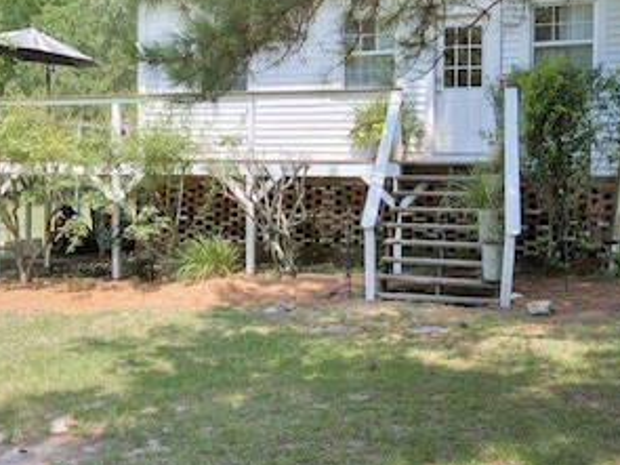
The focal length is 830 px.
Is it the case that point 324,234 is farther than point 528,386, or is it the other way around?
point 324,234

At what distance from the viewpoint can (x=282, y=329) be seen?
280 inches

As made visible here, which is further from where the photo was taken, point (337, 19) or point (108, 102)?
point (108, 102)

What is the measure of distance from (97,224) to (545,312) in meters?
7.22

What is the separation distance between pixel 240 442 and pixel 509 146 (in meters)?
5.18

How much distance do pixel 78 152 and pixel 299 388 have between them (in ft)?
17.1

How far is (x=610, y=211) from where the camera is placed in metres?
10.4

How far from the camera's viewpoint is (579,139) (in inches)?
370

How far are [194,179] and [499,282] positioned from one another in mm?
4430

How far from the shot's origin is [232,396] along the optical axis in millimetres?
5102

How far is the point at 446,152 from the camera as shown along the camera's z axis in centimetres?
1137

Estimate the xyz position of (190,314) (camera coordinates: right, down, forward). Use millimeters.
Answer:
(-1149, 775, 7929)

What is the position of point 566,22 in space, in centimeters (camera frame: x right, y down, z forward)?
(334, -278, 1124)

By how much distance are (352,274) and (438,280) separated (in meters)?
1.78

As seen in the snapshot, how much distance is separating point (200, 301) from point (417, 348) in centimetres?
294

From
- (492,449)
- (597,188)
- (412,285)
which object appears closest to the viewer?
(492,449)

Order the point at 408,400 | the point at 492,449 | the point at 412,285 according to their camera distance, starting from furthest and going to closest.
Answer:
the point at 412,285 > the point at 408,400 > the point at 492,449

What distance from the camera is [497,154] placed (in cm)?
948

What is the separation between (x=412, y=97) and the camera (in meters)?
10.8

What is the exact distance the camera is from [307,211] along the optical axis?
37.6 feet

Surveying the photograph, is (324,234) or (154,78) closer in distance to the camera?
(154,78)

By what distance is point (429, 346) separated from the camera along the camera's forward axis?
6.41 meters

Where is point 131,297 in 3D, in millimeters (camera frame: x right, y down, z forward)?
(-1940, 703, 8938)
